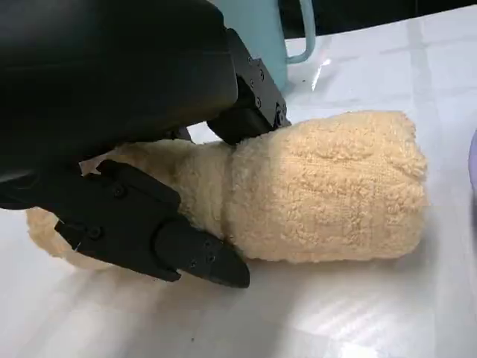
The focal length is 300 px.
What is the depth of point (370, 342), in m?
0.106
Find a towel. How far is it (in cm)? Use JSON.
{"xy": [328, 186], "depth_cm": 10.9}
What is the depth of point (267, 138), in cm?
12.4
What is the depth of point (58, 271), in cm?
19.1
